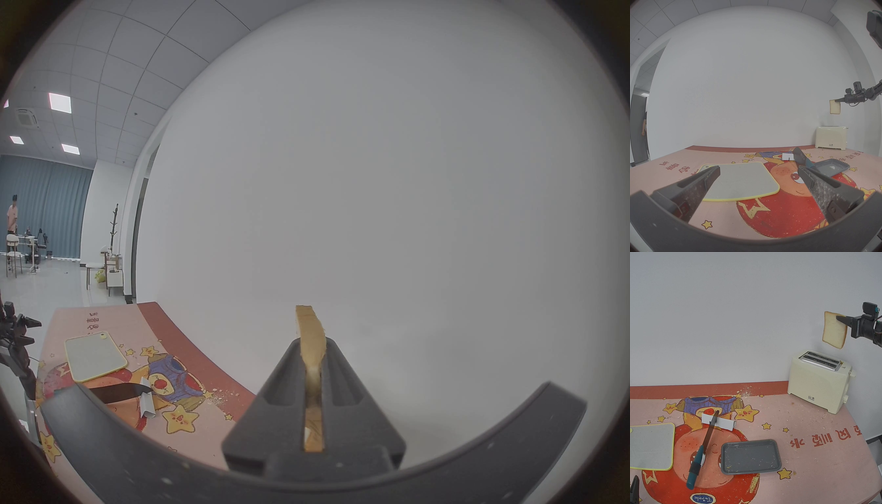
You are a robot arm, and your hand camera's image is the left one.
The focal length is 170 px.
Looking at this photo, would you say point (403, 172) is nearer to the camera than point (179, 354)?
a. Yes
b. No
Answer: a
I'd like the distance from the camera to point (307, 153).
a. 64 cm
b. 253 cm
c. 127 cm
d. 32 cm
Answer: d
What is the direct line distance between point (199, 223) and point (403, 172)?
a. 41 cm
b. 28 cm
c. 60 cm
Answer: c
From where this photo was taken, how far away is point (286, 226)?
a. 60 cm
b. 34 cm
Answer: b
please estimate depth for point (425, 240)
a. 108 cm
b. 10 cm
c. 49 cm
d. 22 cm
Answer: d
Say the depth of point (429, 370).
a. 34 cm
b. 12 cm
c. 7 cm
d. 20 cm
Answer: d
Depth to point (199, 223), please.
a. 212 cm
b. 82 cm
c. 131 cm
d. 51 cm
Answer: d
What's the straight distance from point (307, 153) over to point (425, 240)?
a. 57 cm
b. 27 cm
c. 119 cm
d. 13 cm
Answer: b
